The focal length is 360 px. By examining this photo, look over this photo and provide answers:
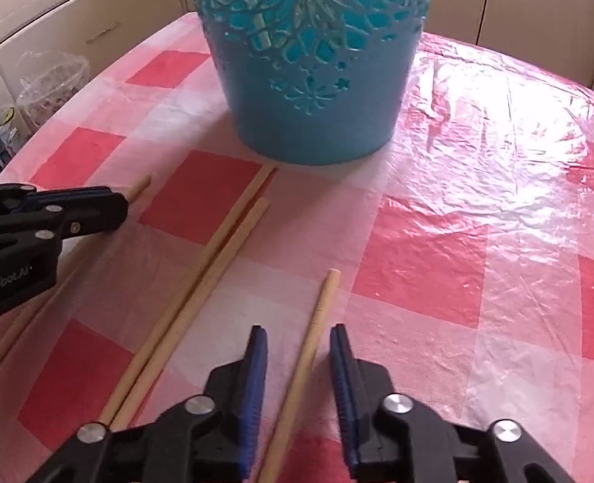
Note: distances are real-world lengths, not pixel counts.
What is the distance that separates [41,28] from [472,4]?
1242 mm

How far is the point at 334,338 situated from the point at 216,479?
6.2 centimetres

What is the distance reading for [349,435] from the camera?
7.1cm

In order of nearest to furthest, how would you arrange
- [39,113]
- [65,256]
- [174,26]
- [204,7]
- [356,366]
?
1. [356,366]
2. [204,7]
3. [65,256]
4. [174,26]
5. [39,113]

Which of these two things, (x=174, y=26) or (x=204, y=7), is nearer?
(x=204, y=7)

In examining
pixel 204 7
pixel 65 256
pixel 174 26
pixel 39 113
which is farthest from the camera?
pixel 39 113

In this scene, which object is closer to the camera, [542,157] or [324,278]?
[324,278]

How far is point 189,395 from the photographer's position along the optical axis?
118 millimetres

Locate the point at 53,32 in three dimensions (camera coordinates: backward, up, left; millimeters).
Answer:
(-762, 647, 744)

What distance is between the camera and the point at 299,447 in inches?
4.19

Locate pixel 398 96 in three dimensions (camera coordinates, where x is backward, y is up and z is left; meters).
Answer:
(-0.166, 0.074, -0.051)

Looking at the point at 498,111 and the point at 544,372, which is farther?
the point at 498,111

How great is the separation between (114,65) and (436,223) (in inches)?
11.63

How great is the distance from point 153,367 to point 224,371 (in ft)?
0.155

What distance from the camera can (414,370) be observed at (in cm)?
12.0

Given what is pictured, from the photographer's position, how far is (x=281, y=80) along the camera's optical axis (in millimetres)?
142

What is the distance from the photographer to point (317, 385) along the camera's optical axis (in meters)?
0.119

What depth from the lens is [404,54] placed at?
140 mm

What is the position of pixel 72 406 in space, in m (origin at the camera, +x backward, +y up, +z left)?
(-0.113, -0.066, 0.092)

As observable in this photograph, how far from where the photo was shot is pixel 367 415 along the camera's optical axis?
75 mm

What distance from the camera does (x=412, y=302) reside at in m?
0.136

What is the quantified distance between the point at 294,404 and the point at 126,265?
3.86 inches

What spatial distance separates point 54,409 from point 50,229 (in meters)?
0.075
